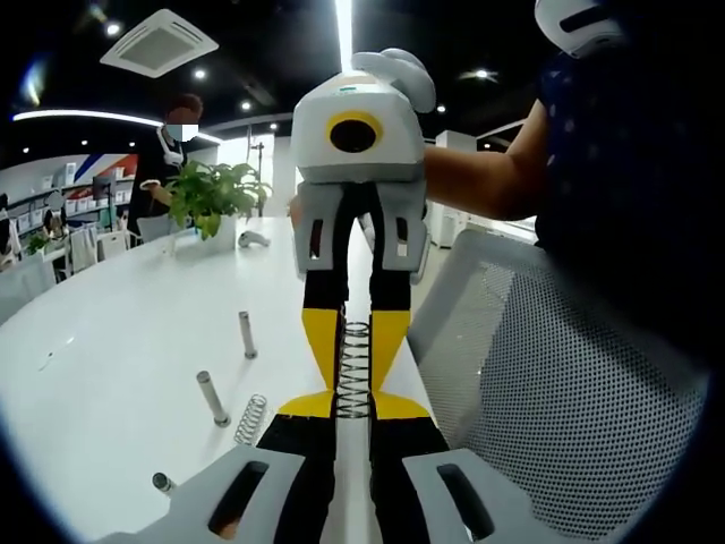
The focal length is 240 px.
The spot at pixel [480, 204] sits 26.6 cm from the camera.
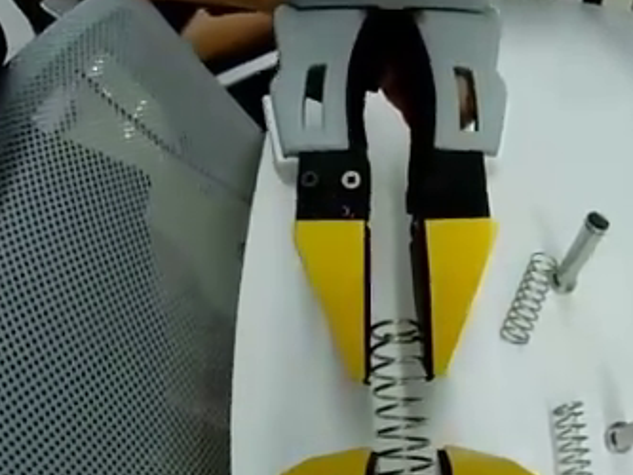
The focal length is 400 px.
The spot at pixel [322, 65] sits 12.5 cm from the camera.
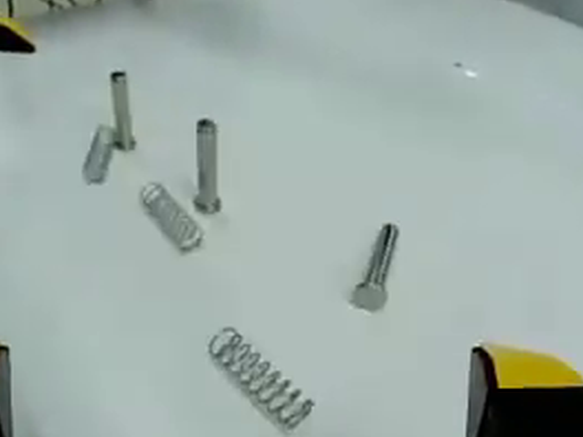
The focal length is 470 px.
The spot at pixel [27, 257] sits 23.3 cm from the camera.
